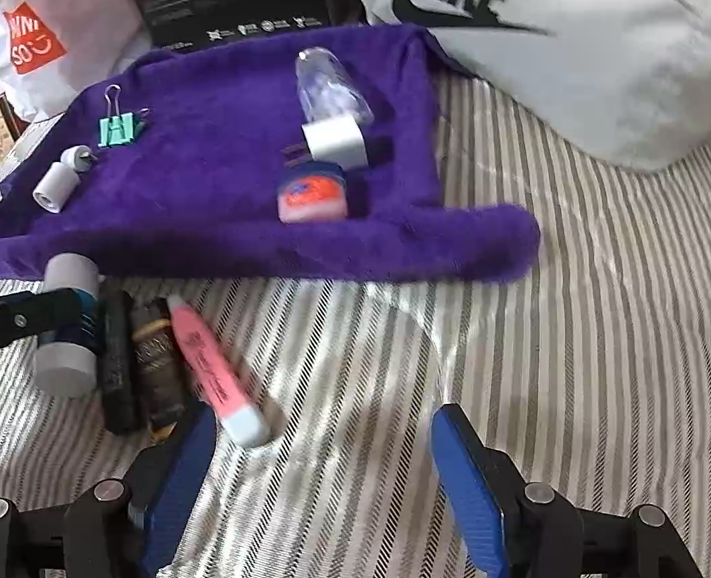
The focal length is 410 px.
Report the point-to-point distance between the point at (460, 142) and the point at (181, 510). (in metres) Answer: 0.235 metres
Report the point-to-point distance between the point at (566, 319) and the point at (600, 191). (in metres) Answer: 0.091 metres
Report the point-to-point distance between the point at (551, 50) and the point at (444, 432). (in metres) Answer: 0.208 metres
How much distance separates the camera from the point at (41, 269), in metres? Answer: 0.214 metres
